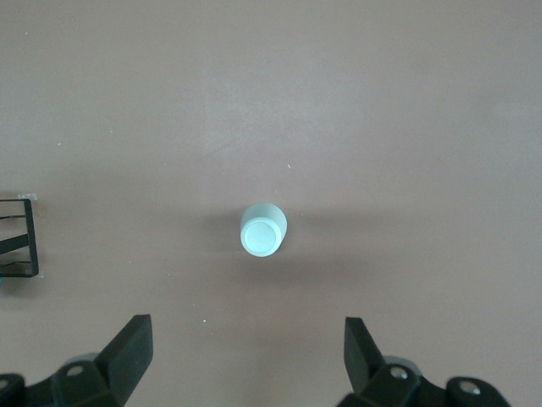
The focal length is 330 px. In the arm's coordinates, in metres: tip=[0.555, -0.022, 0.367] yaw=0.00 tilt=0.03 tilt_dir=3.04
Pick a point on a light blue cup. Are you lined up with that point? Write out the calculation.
Light blue cup: at (264, 224)
Spot straight below the gripper: (269, 224)
Error right in the picture ≈ -0.006 m
Error up in the picture ≈ 0.001 m
Picture right, in the arm's axes = (cos(yaw), sin(yaw)) = (cos(0.00), sin(0.00)) = (1.000, 0.000)
Picture up, in the arm's axes = (-sin(yaw), cos(yaw)) = (0.000, 1.000)
Move = error right * picture right + error up * picture up = -0.006 * (1.000, 0.000) + 0.001 * (0.000, 1.000) = (-0.006, 0.001) m
Target = tip + move = (0.555, -0.022) + (-0.006, 0.001) = (0.549, -0.021) m
Distance to move = sqrt((-0.006)^2 + 0.001^2) = 0.006 m
Lined up (within 0.02 m)? 0.006 < 0.02, so yes
